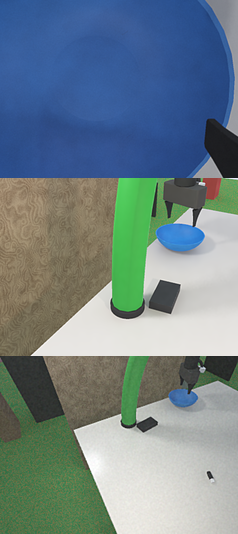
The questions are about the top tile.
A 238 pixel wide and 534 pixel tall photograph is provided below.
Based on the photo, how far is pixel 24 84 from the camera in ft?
0.612

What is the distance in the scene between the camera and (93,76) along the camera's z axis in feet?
0.638

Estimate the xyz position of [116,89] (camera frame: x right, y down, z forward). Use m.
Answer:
(-0.002, 0.000, 0.199)

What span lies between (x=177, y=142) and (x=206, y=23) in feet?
0.288

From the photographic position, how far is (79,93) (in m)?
0.198

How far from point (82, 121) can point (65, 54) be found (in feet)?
0.186

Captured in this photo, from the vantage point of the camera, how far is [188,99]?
0.185 m

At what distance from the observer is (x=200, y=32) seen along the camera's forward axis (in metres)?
0.157

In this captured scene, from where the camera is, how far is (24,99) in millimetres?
189

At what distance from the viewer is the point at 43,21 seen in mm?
171

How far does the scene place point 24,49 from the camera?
177 millimetres

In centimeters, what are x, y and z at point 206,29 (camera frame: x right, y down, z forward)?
(5.2, -3.6, 15.2)

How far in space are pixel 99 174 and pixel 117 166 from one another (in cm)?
1.5

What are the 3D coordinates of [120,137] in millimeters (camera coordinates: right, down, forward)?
(1, 39, 207)

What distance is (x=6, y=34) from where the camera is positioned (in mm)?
161
